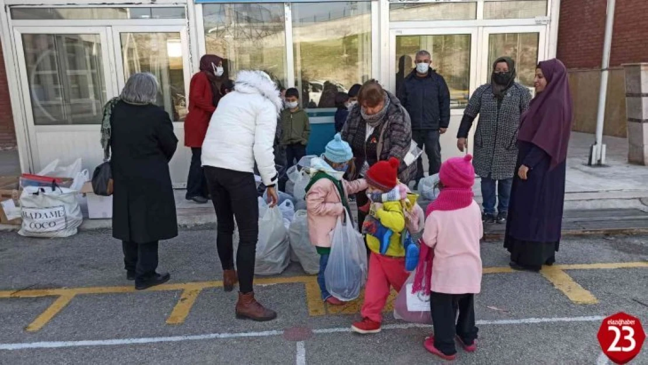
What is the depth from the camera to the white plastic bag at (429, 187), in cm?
543.0
